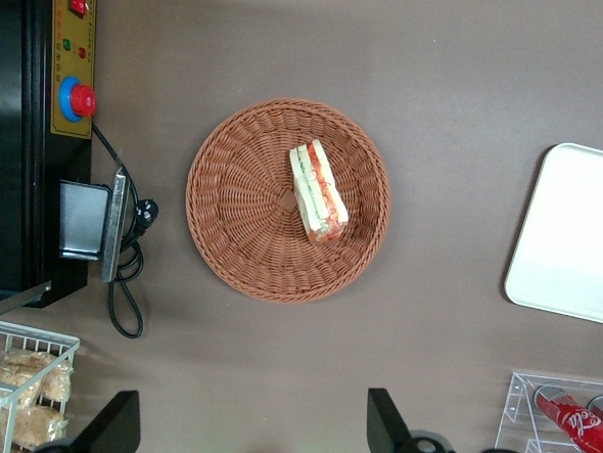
Query: Give the pixel coordinates of the round wicker basket.
Result: (241, 227)
Query: How far into the scene is the spot at pixel (435, 119), counting from the camera in millimeters? No need to be exact.
Result: The spot at pixel (435, 119) sits about 605 millimeters away.
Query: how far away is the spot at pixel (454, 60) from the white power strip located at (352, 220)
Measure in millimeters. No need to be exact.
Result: This photo doesn't show any white power strip.
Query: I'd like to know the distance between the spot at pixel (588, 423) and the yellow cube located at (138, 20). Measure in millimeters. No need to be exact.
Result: There isn't a yellow cube in this view.
Query: From this vantage point, how far off is the spot at pixel (554, 315) in millimeters? No need to be exact.
Result: About 643 millimeters.
